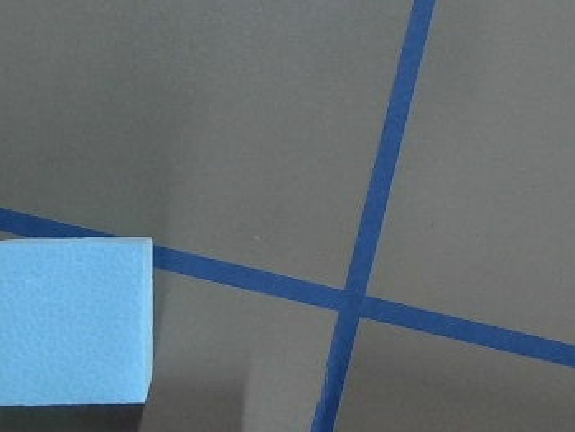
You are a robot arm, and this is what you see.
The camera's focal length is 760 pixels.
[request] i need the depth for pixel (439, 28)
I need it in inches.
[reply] 14.0 inches
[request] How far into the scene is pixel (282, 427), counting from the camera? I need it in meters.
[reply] 0.351 meters
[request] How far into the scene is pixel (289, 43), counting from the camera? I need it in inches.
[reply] 13.6 inches
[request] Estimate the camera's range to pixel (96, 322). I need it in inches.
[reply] 11.1 inches
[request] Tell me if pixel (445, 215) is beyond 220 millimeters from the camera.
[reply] Yes
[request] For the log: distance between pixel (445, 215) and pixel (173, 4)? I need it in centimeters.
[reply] 15.8 centimeters
